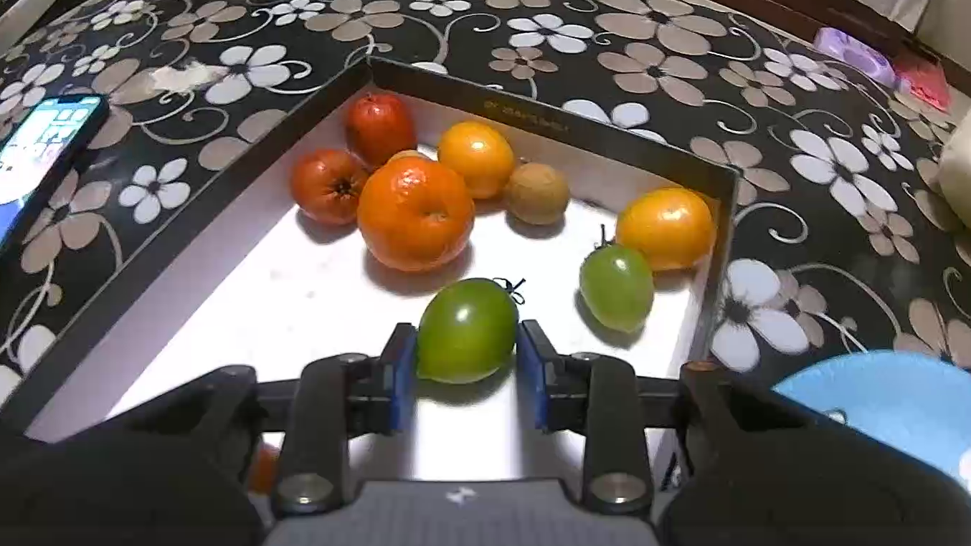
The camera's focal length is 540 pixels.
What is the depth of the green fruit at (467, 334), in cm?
15.1
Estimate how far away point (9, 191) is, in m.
0.224
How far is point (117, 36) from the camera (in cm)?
36.4
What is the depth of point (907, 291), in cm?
19.3
